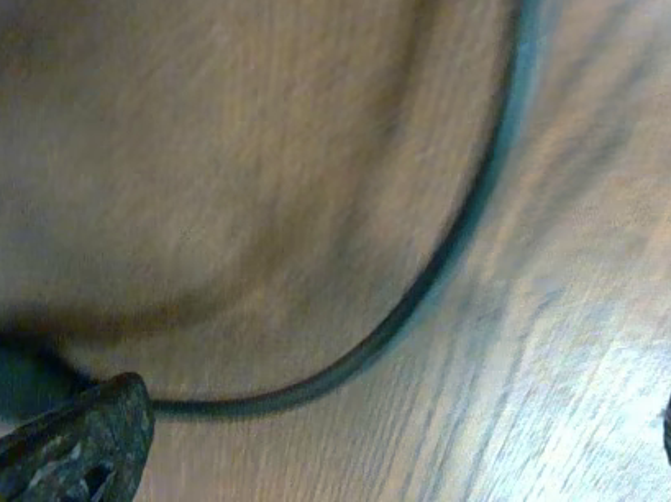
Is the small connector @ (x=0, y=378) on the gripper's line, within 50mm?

No

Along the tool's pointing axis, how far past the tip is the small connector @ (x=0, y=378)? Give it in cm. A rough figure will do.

5cm

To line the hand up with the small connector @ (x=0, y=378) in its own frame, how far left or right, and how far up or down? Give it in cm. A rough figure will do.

Left: 12cm, then down: 4cm

